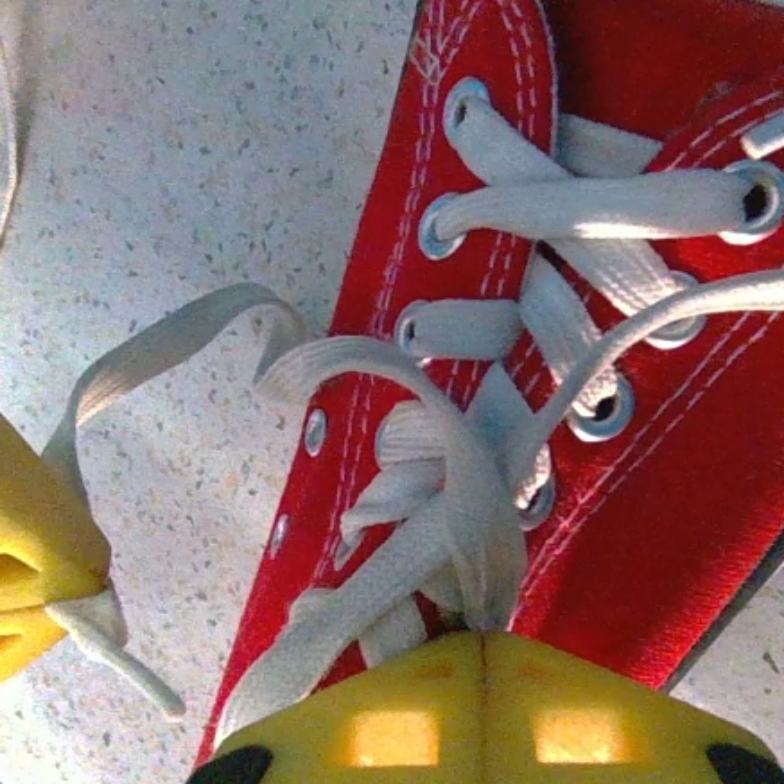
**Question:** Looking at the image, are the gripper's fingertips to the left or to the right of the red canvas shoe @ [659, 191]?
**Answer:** left

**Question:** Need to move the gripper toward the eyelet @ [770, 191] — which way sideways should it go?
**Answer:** right

